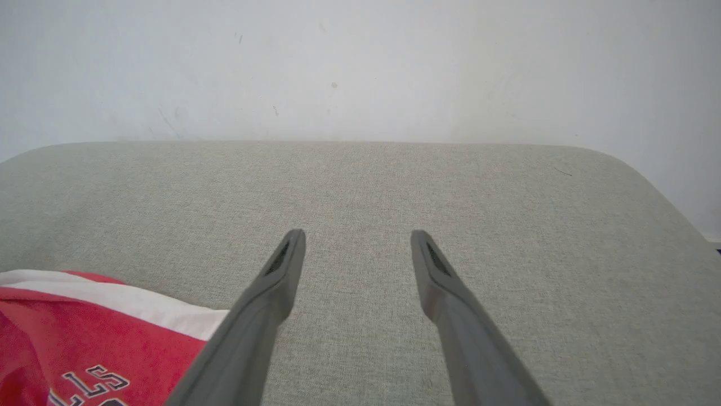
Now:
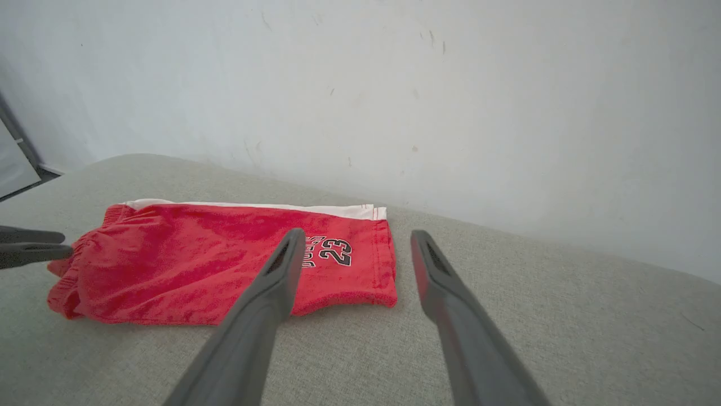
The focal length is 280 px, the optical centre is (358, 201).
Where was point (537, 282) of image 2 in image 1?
[446, 167]
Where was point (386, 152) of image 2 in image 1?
[308, 93]
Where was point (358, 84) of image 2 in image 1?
[265, 26]
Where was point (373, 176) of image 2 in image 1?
[301, 120]
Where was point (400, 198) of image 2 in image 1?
[332, 134]
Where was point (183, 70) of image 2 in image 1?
[70, 43]
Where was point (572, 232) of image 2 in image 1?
[478, 135]
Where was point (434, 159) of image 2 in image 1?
[354, 91]
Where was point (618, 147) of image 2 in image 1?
[500, 51]
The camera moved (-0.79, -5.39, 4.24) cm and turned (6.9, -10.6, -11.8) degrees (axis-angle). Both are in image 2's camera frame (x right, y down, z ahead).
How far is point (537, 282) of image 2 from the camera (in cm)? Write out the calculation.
In image 1: (446, 167)
Lens distortion: small
With the camera's turn undone = (446, 167) rotated by (-6.9, 10.6, 11.8) degrees = (509, 225)
Parallax in y = 225 - 282 = -57 px
Pixels from centre = 225 - 201 = 24 px
Depth = (focal length * move down - pixels from centre * move ahead) / parallax = (280 * (-5.39) - 24 * 4.24) / (-57) = (-1509.2 - 101.76) / (-57) = -1610.96 / (-57) = 28.3 cm
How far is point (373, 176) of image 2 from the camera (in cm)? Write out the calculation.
In image 1: (301, 120)
Lens distortion: small
With the camera's turn undone = (301, 120) rotated by (-6.9, 10.6, 11.8) degrees = (368, 152)
Parallax in y = 152 - 176 = -24 px
Pixels from centre = 152 - 201 = -49 px
Depth = (focal length * move down - pixels from centre * move ahead) / parallax = (280 * (-5.39) - (-49) * 4.24) / (-24) = (-1509.2 - (-207.76)) / (-24) = -1301.44 / (-24) = 54.2 cm
